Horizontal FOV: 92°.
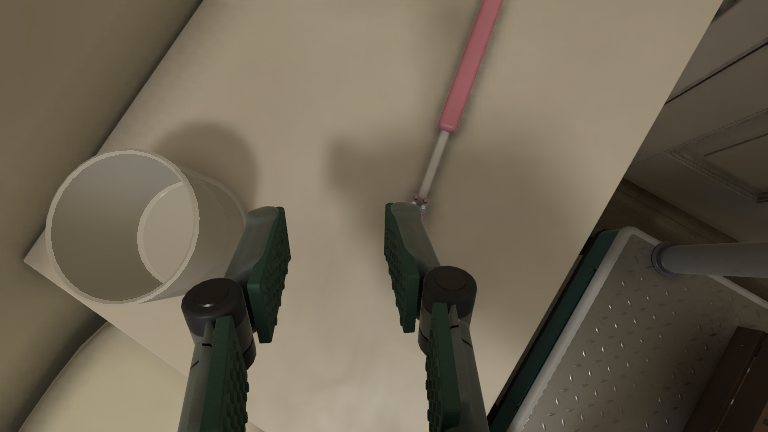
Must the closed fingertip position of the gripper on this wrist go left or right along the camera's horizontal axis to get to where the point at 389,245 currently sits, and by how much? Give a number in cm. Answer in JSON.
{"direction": "right", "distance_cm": 1.9}

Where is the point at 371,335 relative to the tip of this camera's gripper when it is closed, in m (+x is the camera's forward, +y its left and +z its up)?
(0.094, -0.009, -0.061)

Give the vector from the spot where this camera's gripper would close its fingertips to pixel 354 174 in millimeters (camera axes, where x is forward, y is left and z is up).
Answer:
(106, 2, 40)

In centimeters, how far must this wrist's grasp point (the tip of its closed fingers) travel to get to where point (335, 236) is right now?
10.3

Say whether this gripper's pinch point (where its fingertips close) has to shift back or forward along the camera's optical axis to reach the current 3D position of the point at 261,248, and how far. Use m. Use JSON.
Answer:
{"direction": "back", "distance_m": 0.020}

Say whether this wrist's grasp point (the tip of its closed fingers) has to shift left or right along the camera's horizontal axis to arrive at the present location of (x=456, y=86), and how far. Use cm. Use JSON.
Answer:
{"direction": "right", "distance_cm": 6.3}

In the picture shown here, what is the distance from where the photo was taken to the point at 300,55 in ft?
0.827

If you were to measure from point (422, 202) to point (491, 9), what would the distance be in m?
0.134

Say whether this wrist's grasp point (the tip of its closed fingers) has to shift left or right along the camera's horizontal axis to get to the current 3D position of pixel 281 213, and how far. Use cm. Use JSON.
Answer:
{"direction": "left", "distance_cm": 2.0}

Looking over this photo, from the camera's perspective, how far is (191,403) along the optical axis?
72 millimetres

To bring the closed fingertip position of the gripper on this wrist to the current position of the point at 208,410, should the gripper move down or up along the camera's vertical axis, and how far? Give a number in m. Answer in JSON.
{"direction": "down", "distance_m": 0.024}

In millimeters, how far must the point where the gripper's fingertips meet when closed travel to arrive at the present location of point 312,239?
106

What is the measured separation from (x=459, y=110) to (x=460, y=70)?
0.087 ft

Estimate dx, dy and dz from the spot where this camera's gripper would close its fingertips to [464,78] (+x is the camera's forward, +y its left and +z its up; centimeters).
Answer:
(10.0, -6.8, 10.1)

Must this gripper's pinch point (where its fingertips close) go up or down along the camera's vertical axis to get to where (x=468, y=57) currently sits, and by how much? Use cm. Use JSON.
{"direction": "up", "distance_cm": 11.5}

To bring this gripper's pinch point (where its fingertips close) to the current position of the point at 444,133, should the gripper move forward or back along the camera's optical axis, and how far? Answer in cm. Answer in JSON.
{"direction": "forward", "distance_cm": 10.1}

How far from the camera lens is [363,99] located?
246 mm

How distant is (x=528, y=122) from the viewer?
23.9 cm

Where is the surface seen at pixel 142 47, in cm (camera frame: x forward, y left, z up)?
(24.2, 15.8, 11.1)
